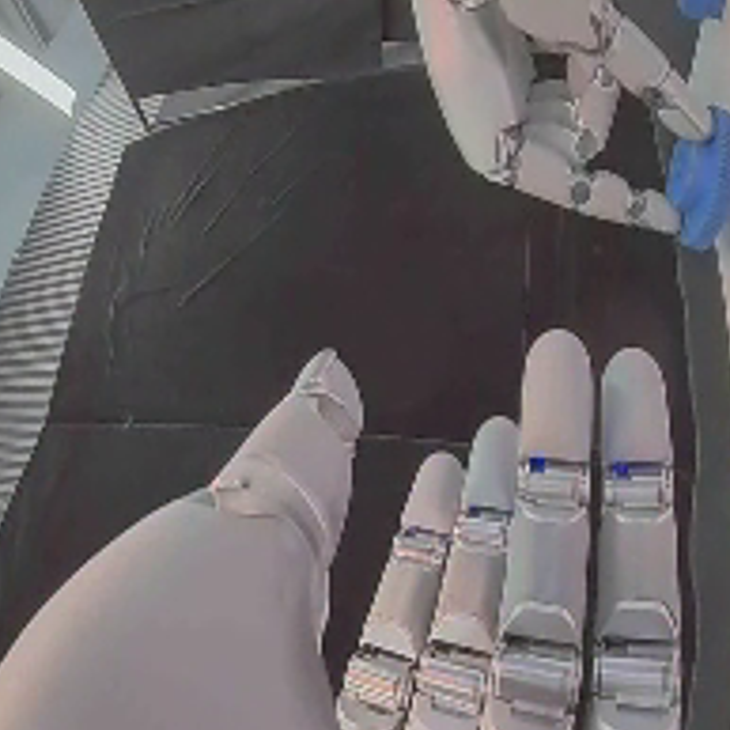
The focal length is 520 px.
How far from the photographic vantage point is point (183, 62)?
4.233 feet

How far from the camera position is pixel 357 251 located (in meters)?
0.98

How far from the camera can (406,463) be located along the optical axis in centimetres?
77.9

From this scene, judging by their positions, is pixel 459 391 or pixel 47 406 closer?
pixel 459 391

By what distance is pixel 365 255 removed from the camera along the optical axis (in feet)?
3.20

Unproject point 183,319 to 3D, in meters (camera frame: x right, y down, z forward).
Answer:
(-0.379, -0.089, 1.058)

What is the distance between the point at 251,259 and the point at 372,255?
26.4 centimetres

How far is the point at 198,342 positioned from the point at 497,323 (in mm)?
575

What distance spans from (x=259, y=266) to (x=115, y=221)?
0.56 m

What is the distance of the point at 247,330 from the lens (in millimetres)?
985

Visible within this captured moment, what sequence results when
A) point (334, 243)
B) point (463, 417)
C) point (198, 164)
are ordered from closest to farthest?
1. point (463, 417)
2. point (334, 243)
3. point (198, 164)

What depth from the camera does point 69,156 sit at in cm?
169.1

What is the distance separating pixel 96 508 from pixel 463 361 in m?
0.72

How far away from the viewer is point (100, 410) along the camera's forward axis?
1.03m

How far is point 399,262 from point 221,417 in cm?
39.3

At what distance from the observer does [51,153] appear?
1744 millimetres

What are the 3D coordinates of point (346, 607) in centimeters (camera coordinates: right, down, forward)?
(-2.3, 27.7, 70.2)

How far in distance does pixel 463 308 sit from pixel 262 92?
31.48 inches

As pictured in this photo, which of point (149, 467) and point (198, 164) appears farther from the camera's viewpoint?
point (198, 164)

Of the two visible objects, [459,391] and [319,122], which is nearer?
[459,391]

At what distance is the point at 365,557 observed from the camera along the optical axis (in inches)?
28.77

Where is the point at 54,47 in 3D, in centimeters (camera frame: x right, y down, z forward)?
(-126.6, -121.9, 193.5)

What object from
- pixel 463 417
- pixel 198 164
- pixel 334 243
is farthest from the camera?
pixel 198 164
